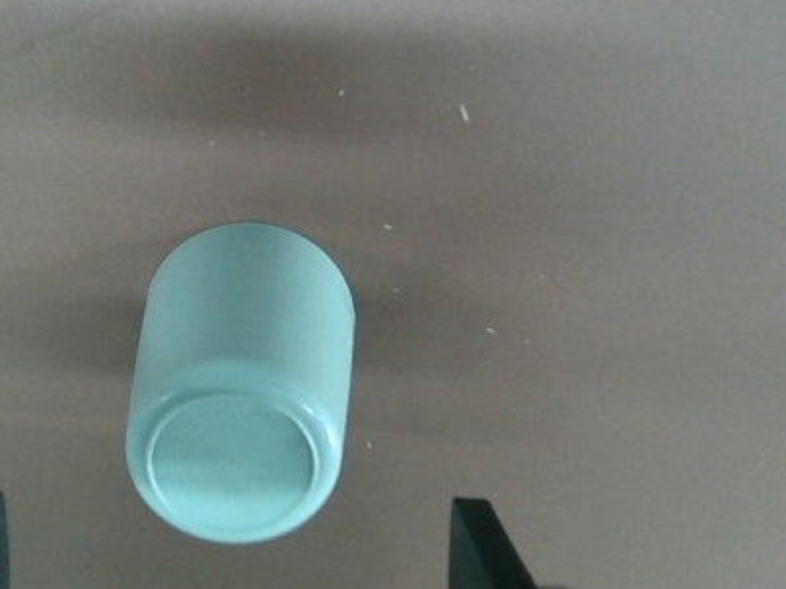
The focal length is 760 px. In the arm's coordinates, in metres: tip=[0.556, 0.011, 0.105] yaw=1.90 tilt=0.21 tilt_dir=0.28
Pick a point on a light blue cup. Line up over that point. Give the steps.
Light blue cup: pixel (240, 393)
Where the gripper would land: (243, 447)
Offset right in the picture: about -0.001 m
Offset up in the picture: about 0.016 m
Picture right, in the arm's axes = (cos(yaw), sin(yaw)) = (cos(1.90), sin(1.90)) = (-0.323, 0.946)
Picture up, in the arm's axes = (-sin(yaw), cos(yaw)) = (-0.946, -0.323)
Move = offset right * picture right + offset up * picture up = -0.001 * (-0.323, 0.946) + 0.016 * (-0.946, -0.323) = (-0.015, -0.006) m
Target = tip + move = (0.556, 0.011) + (-0.015, -0.006) = (0.541, 0.005) m
Length of the move = sqrt((-0.015)^2 + (-0.006)^2) = 0.016 m
Lined up to begin with (within 0.02 m)? 0.016 < 0.02, so yes
